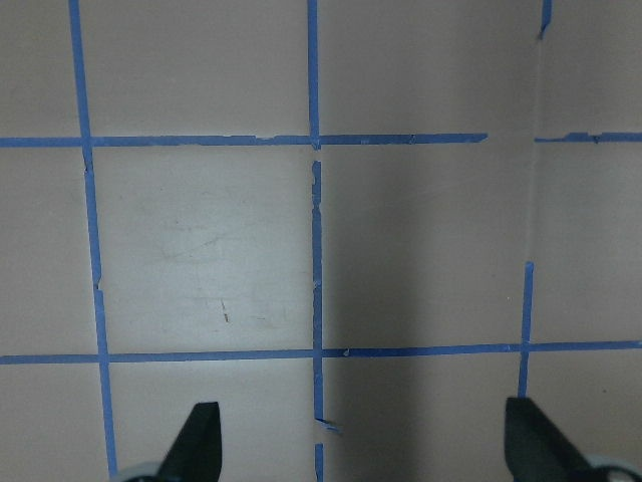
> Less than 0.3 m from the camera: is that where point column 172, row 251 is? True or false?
false
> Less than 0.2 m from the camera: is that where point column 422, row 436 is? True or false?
false
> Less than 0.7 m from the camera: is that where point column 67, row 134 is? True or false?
true
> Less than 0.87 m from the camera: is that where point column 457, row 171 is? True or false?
true
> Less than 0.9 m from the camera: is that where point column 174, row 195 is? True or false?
true
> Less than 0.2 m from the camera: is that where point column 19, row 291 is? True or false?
false
